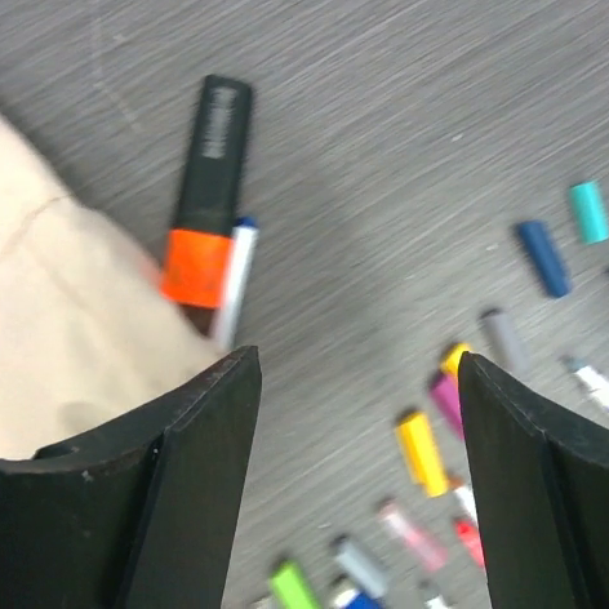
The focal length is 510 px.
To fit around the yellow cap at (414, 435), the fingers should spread 0.017 meters.
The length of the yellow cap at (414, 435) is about 0.042 meters.
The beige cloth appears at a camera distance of 0.186 meters.
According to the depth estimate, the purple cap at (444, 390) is 0.247 meters from the camera.
